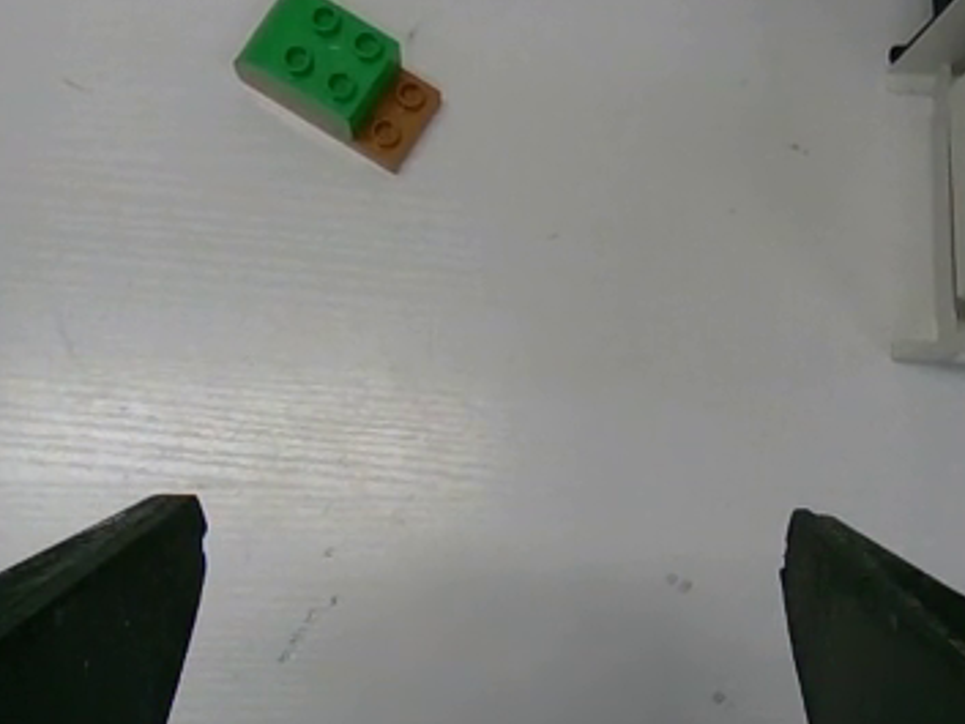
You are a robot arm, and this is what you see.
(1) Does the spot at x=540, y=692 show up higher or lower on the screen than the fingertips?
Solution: Lower.
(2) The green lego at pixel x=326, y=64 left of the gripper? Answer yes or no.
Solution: Yes.
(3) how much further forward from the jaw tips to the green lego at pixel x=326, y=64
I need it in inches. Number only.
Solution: 8.7
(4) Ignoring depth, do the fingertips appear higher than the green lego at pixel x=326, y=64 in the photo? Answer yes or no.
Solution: No.
